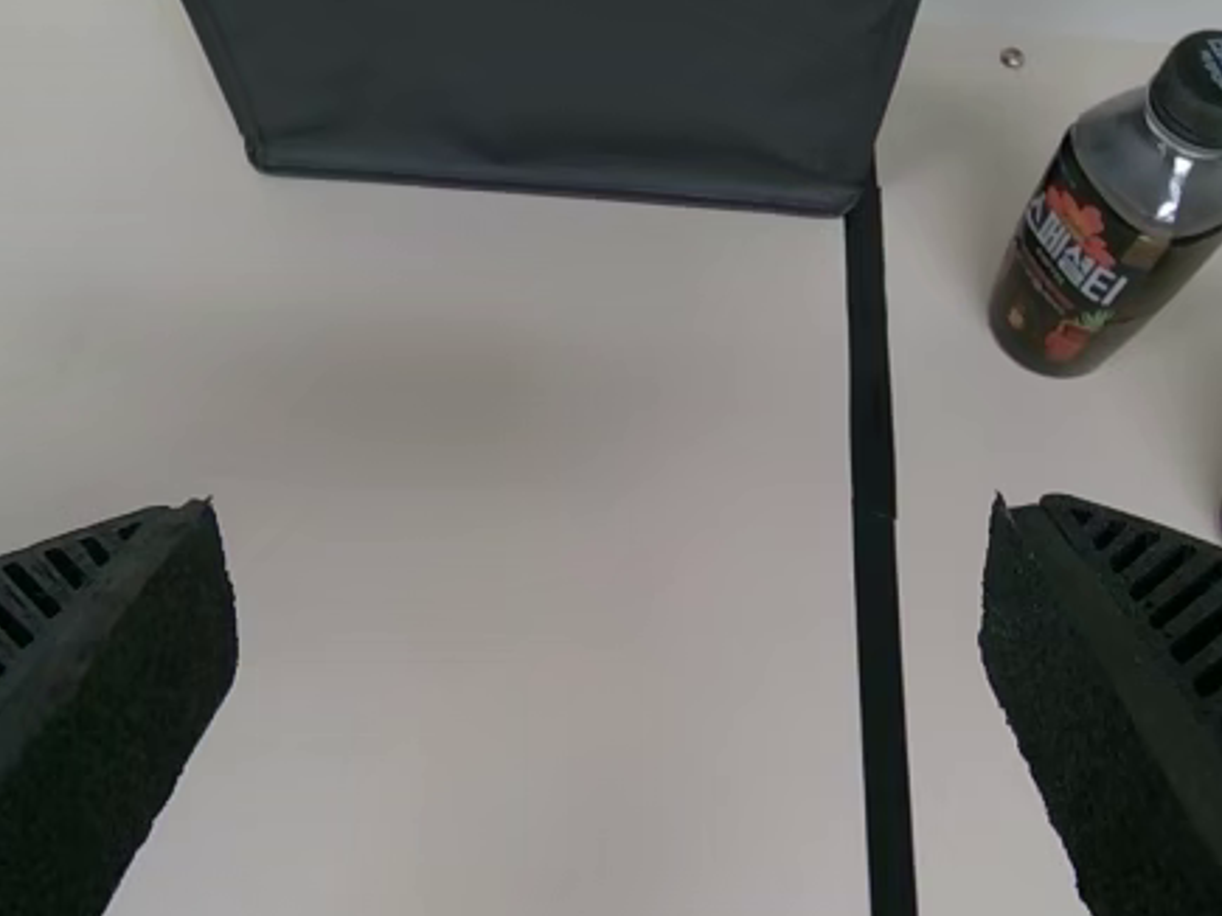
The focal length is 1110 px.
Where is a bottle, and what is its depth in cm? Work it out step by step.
Position in the image: (1155, 172)
Edge pixels: (1065, 138), (1203, 262)
Size in the image = √((1203 − 1065)² + (262 − 138)²) = 186 px
Real size ≈ 7.1 cm
Distance from the camera = focal length × real size / size in the image = 1110 × 7.1 / 186 = 42.4 cm
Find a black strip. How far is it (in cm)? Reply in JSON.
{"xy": [869, 349], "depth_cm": 51.1}
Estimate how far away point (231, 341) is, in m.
0.49
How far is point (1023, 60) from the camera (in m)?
0.60
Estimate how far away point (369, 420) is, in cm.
47.7
